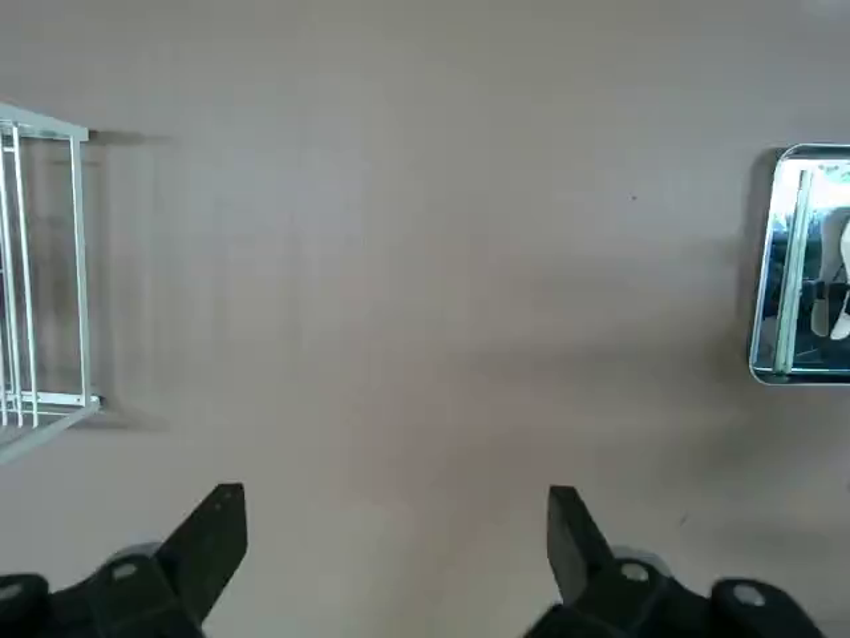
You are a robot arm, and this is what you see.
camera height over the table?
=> roughly 0.578 m
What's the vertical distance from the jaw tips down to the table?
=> roughly 0.433 m
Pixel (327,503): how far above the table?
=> roughly 0.000 m
